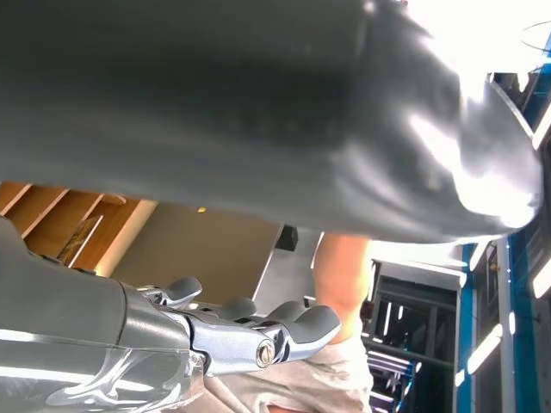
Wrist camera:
What's the z-distance of the surface at <219, 255> from the camera? Give it in centimeters. Answer in a sentence.
Its depth is about 45.2 cm.
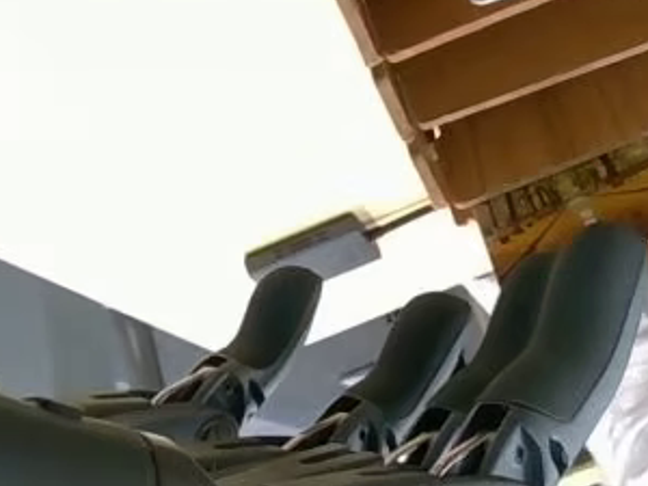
What's the z-distance of the surface at <420, 98> from the camera? Give it in centimeters. Answer in a sentence.
Its depth is about 22.6 cm.
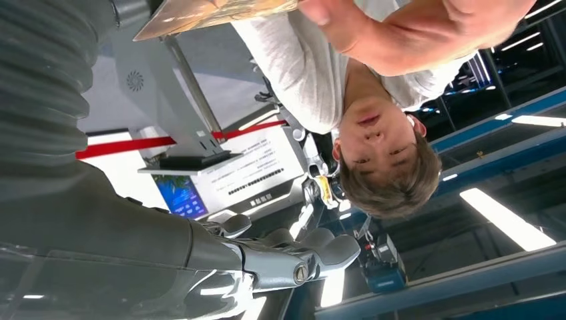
What's the z-distance of the surface at <147, 79> from the camera? Give it in centimeters. Answer in a sentence.
Its depth is about 137.6 cm.
